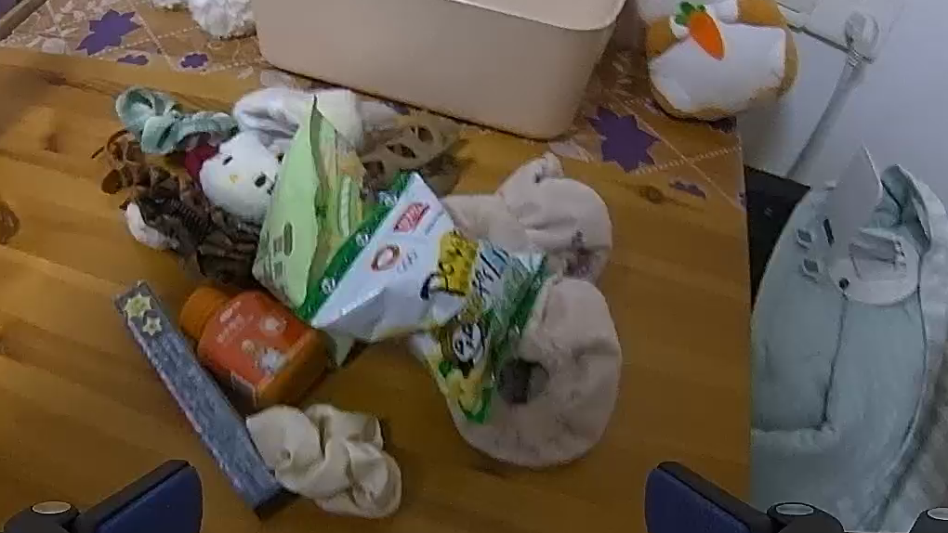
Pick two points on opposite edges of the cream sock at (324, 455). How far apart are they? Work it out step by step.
True span ≈ 5.6 cm
Edge pixels: (324, 404), (324, 511)
Apparent span = 511 − 404 = 107 px
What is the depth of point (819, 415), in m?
0.505
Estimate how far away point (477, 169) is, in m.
0.522
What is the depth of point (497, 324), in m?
0.340
